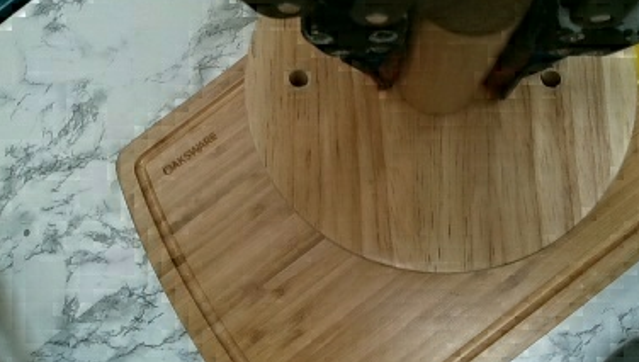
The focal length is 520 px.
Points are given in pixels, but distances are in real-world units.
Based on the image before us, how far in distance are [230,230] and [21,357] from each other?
0.20m

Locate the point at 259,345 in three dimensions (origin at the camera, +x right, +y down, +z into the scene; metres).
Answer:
(-0.041, 0.114, 0.366)

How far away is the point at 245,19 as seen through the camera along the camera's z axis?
0.45 meters

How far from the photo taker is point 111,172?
44.5 cm

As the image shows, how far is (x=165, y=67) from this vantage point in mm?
459

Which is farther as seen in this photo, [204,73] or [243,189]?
[204,73]

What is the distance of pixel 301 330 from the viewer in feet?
1.19

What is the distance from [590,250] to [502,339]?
8.3cm

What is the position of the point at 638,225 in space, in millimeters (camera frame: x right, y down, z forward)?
(210, 29, 339)

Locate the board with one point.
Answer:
(252, 315)

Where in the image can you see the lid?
(447,172)

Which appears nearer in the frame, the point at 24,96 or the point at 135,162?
the point at 135,162

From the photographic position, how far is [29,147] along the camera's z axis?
18.50 inches

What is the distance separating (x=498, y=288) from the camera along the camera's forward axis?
0.34 metres

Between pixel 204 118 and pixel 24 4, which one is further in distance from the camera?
pixel 24 4

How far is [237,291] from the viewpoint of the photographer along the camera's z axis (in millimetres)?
379

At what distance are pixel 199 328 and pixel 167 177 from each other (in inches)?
4.68

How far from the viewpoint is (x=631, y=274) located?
343 millimetres

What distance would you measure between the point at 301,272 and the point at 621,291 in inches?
8.44
